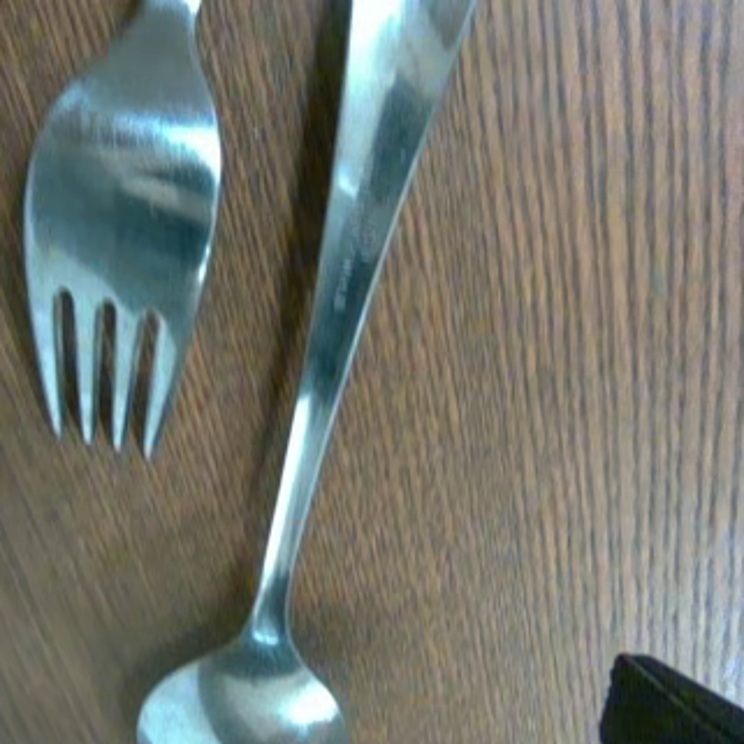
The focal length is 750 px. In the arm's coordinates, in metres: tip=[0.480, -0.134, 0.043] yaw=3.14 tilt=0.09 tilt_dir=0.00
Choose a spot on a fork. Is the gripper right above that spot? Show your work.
Fork: pixel (121, 221)
Going straight down, the gripper lands at: (292, 498)
Offset right in the picture: about -0.023 m
Offset up in the picture: about 0.052 m
Picture right, in the arm's axes = (cos(yaw), sin(yaw)) = (cos(3.14), sin(3.14)) = (-1.000, 0.002)
Picture up, in the arm's axes = (-sin(yaw), cos(yaw)) = (-0.002, -1.000)
Move = offset right * picture right + offset up * picture up = -0.023 * (-1.000, 0.002) + 0.052 * (-0.002, -1.000) = (0.023, -0.052) m
Target = tip + move = (0.480, -0.134) + (0.023, -0.052) = (0.503, -0.186) m
Distance to move = sqrt(0.023^2 + (-0.052)^2) = 0.057 m
Lined up (within 0.02 m)? 0.057 >= 0.02, so no
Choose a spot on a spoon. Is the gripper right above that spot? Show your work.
Spoon: pixel (300, 464)
Going straight down, the gripper lands at: (292, 498)
Offset right in the picture: about 0.002 m
Offset up in the picture: about 0.007 m
Picture right, in the arm's axes = (cos(yaw), sin(yaw)) = (cos(3.14), sin(3.14)) = (-1.000, 0.002)
Picture up, in the arm's axes = (-sin(yaw), cos(yaw)) = (-0.002, -1.000)
Move = offset right * picture right + offset up * picture up = 0.002 * (-1.000, 0.002) + 0.007 * (-0.002, -1.000) = (-0.002, -0.007) m
Target = tip + move = (0.480, -0.134) + (-0.002, -0.007) = (0.478, -0.141) m
Distance to move = sqrt((-0.002)^2 + (-0.007)^2) = 0.007 m
Lined up (within 0.02 m)? 0.007 < 0.02, so yes
